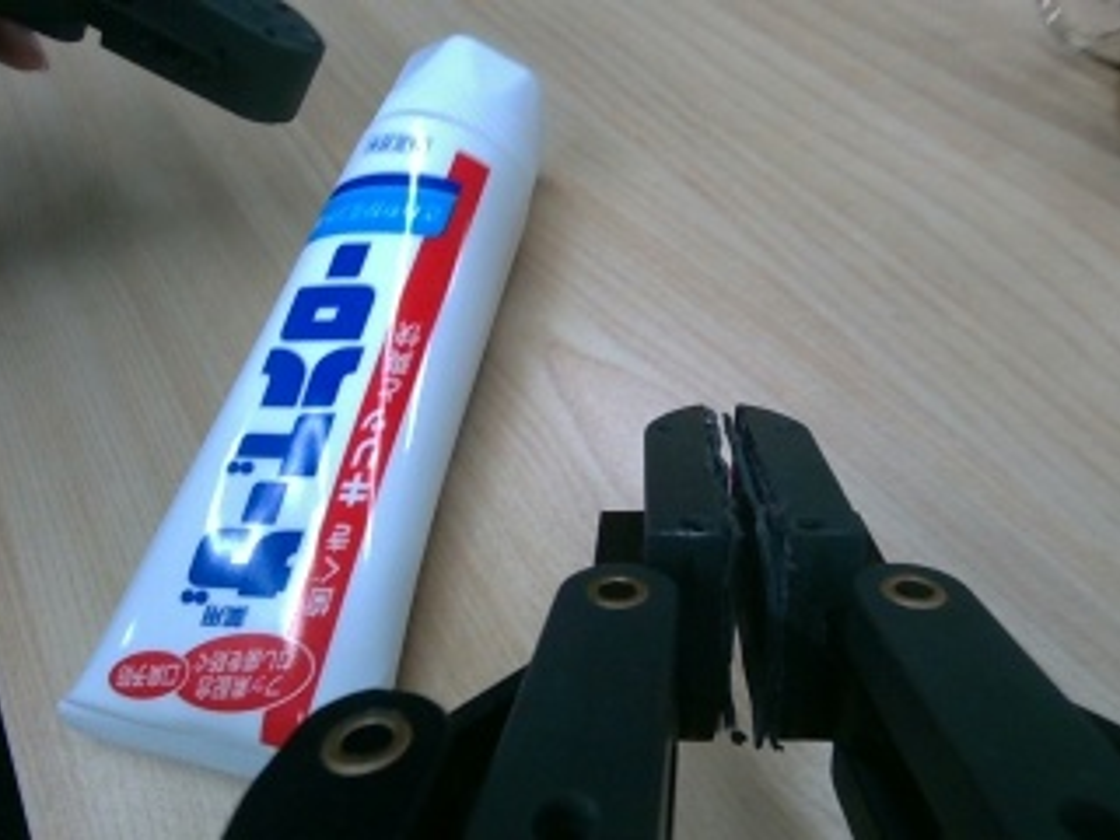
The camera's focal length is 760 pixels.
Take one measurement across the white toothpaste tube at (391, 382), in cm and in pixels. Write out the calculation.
Actual size ≈ 14.7 cm
Edges: (191, 760), (537, 107)
Size in pixels = √((537 − 191)² + (760 − 107)²) = 739 px
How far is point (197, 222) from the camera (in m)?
0.210
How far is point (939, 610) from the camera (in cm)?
6.4
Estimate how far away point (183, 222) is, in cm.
21.1
